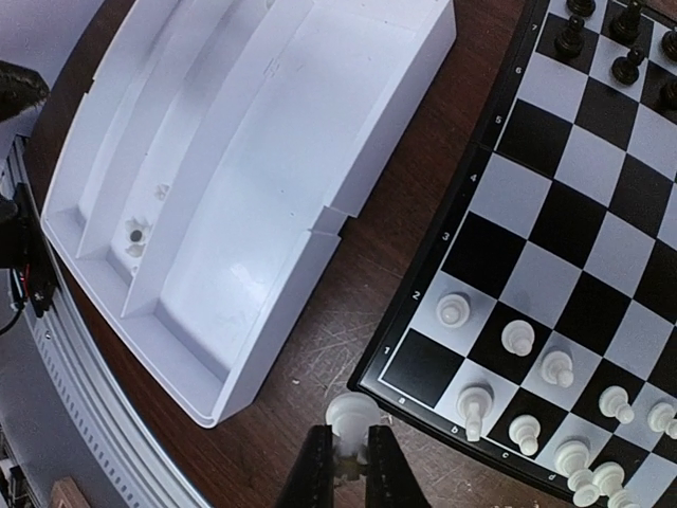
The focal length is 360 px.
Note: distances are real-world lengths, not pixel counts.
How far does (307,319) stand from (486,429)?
4.61 inches

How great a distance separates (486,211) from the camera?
16.0cm

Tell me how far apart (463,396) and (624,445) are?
9.9 cm

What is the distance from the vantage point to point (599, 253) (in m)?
0.14

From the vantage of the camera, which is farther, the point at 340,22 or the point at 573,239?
the point at 340,22

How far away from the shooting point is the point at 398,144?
19.2cm

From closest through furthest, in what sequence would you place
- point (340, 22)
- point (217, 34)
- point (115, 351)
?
point (340, 22), point (217, 34), point (115, 351)

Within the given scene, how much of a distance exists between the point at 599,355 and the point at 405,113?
157mm

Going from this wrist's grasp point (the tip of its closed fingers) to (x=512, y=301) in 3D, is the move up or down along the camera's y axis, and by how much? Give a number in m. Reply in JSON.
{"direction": "up", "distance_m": 0.031}

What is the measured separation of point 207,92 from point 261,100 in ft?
0.17

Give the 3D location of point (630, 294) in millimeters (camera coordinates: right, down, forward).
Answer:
(138, 21, 133)

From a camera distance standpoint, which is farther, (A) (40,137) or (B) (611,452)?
(A) (40,137)

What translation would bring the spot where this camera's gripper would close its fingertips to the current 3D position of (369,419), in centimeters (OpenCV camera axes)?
(0.7, -0.1, 1.5)

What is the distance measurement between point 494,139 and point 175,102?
0.23 metres

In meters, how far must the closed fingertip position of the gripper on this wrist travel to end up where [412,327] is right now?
0.09

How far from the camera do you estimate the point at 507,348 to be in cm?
15.0

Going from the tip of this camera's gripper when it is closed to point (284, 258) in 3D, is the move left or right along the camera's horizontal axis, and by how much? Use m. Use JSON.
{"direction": "left", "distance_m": 0.037}

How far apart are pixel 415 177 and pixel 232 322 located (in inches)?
5.64

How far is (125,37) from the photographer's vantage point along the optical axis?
24.0 cm

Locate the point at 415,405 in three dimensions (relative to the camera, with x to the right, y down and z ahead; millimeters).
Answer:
(36, 78, 168)

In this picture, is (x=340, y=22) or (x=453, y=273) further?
(x=340, y=22)

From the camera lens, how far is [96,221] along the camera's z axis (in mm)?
246

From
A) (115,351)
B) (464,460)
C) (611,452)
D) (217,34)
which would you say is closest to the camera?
(611,452)

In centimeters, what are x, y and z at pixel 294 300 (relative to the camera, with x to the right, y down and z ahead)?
(-2.6, 2.6, 18.8)

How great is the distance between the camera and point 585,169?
5.64 inches

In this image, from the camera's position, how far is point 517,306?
0.504 feet

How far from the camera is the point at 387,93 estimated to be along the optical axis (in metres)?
0.15
